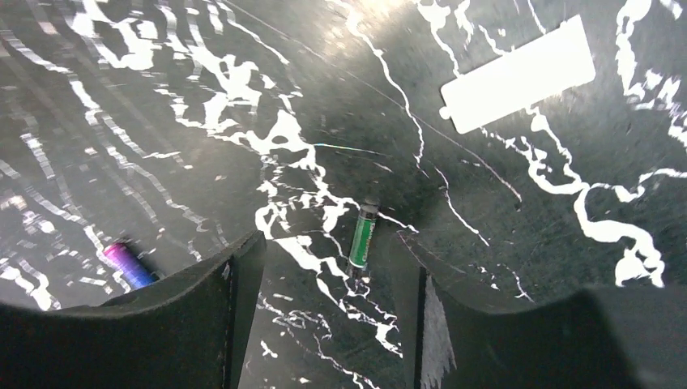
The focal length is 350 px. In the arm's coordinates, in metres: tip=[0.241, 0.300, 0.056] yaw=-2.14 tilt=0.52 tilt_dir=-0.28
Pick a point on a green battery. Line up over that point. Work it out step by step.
Green battery: pixel (368, 208)
Spot straight below the gripper: (342, 199)
Offset right in the image: about 0.014 m
Offset up in the image: about -0.005 m
Image right, in the arm's axes = (cos(yaw), sin(yaw)) = (cos(-2.14), sin(-2.14)) = (-0.539, -0.842)
Image up, in the arm's axes = (-sin(yaw), cos(yaw)) = (0.842, -0.539)
Move = offset right * image right + offset up * image up = 0.014 * (-0.539, -0.842) + (-0.005) * (0.842, -0.539) = (-0.012, -0.009) m
Goal = tip + move = (0.241, 0.300) + (-0.012, -0.009) = (0.229, 0.291) m
Distance to move = sqrt((-0.012)^2 + (-0.009)^2) = 0.015 m
Lined up to begin with (within 0.02 m)? 0.015 < 0.02, so yes
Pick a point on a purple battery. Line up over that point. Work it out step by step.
Purple battery: pixel (139, 277)
Spot straight below the gripper: (342, 199)
Offset right in the image: about -0.128 m
Offset up in the image: about -0.057 m
Image right, in the arm's axes = (cos(yaw), sin(yaw)) = (cos(-2.14), sin(-2.14)) = (-0.539, -0.842)
Image up, in the arm's axes = (-sin(yaw), cos(yaw)) = (0.842, -0.539)
Move = offset right * image right + offset up * image up = -0.128 * (-0.539, -0.842) + (-0.057) * (0.842, -0.539) = (0.021, 0.138) m
Goal = tip + move = (0.241, 0.300) + (0.021, 0.138) = (0.262, 0.438) m
Distance to move = sqrt(0.021^2 + 0.138^2) = 0.140 m
Lined up to begin with (within 0.02 m)? 0.140 >= 0.02, so no
